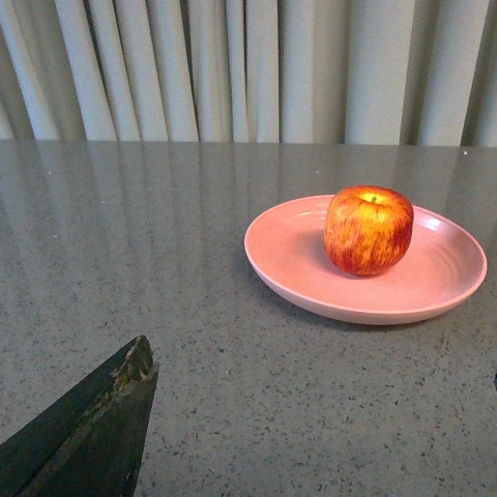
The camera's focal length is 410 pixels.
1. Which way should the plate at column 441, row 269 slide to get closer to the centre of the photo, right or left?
Left
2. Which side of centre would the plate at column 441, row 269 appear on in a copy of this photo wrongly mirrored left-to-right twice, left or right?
Right
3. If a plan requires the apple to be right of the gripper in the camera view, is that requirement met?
Yes
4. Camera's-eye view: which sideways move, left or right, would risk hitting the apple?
Right
